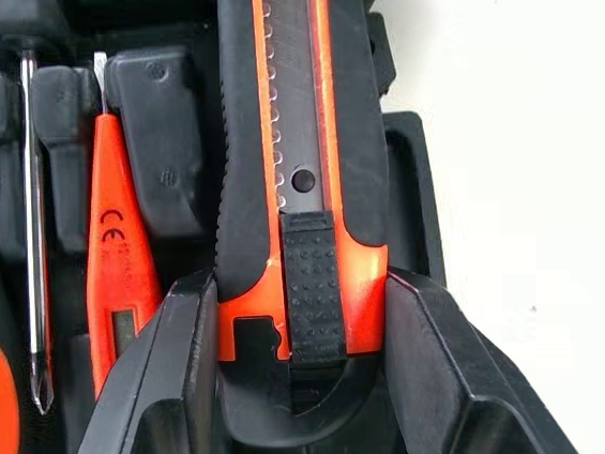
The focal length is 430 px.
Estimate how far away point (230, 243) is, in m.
0.085
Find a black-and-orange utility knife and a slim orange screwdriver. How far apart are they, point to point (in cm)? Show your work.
Black-and-orange utility knife: pixel (299, 161), depth ~ 8.7 cm
Slim orange screwdriver: pixel (118, 235), depth ~ 10.4 cm
Difference in the image plane ~ 4.5 cm
Depth difference = 10.4 - 8.7 = 1.7 cm
Straight-line distance = sqrt(difference in the image plane**2 + depth difference**2) = sqrt(4.5**2 + 1.7**2) = 4.8 cm
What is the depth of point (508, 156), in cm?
13.3
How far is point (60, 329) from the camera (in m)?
0.109
